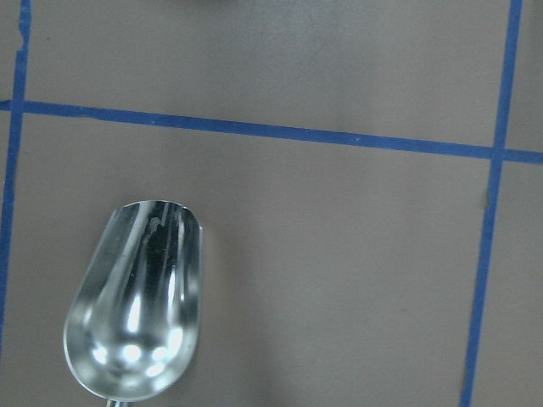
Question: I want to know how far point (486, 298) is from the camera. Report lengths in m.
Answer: 0.335 metres

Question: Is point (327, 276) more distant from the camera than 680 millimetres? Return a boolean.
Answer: false

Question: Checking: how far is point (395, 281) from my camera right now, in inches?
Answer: 13.1 inches

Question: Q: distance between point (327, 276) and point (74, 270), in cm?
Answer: 21.3 centimetres

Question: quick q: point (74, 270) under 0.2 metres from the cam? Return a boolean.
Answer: false

